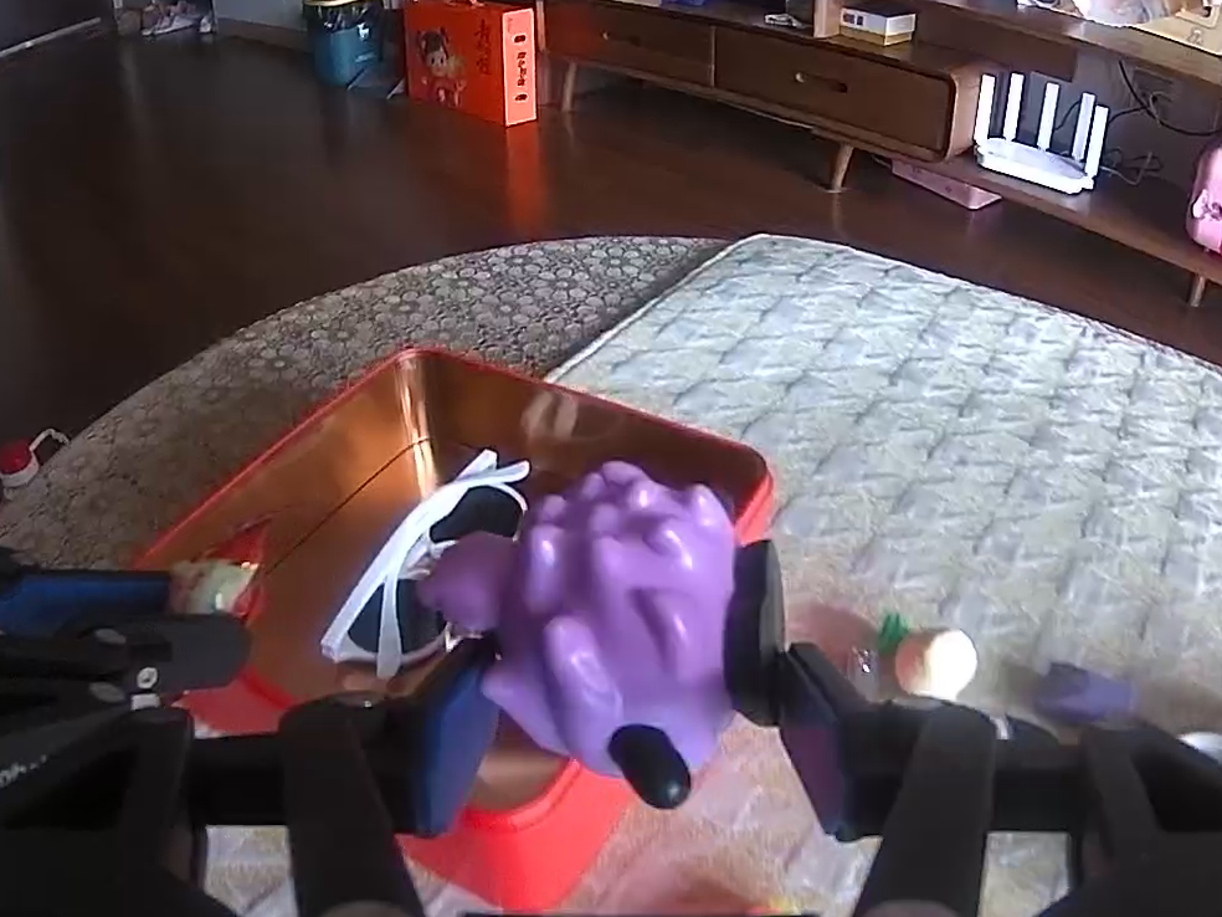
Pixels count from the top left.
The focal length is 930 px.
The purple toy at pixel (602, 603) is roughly 3.9 centimeters across.
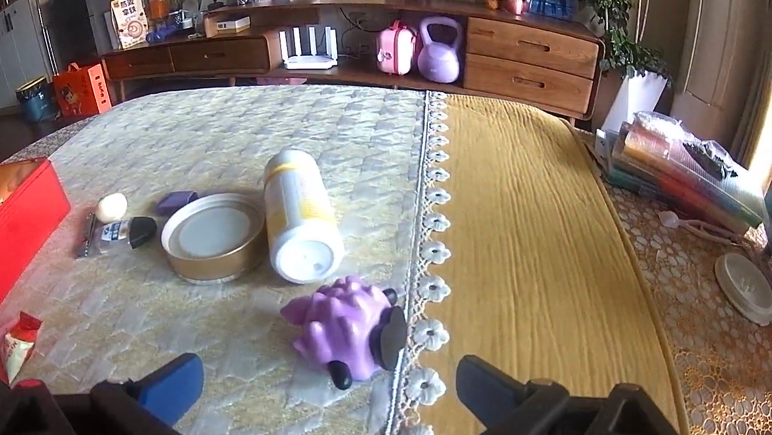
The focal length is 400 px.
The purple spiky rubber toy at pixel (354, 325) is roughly 5.4 centimeters across.
